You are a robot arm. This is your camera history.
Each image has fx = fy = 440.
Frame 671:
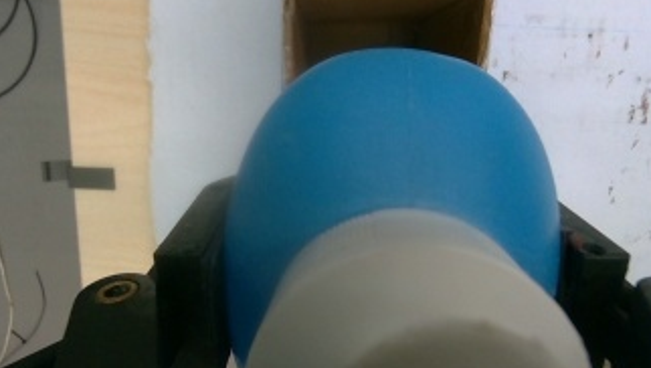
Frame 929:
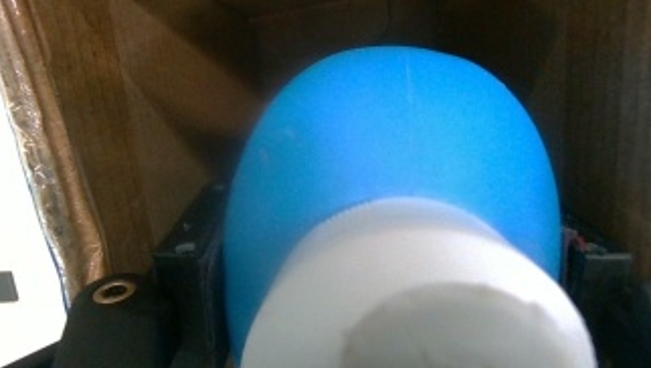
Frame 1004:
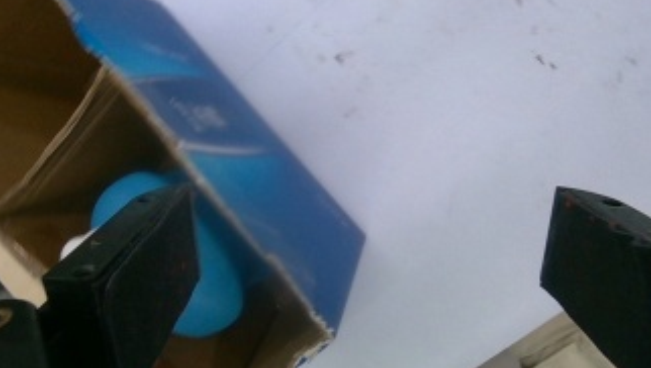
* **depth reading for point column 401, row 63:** 0.331 meters
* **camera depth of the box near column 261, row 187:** 0.241 meters
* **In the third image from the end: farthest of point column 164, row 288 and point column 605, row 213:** point column 605, row 213
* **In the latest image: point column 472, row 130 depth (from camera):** 0.330 meters
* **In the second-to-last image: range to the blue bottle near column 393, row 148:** 0.069 meters
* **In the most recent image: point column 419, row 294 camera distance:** 0.355 meters
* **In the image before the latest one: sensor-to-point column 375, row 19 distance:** 0.218 meters
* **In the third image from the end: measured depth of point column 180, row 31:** 0.385 meters
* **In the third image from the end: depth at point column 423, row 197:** 0.069 meters
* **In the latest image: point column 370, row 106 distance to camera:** 0.339 meters
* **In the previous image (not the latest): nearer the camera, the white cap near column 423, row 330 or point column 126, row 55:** the white cap near column 423, row 330
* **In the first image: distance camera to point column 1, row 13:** 1.055 meters
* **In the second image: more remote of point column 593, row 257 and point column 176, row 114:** point column 176, row 114
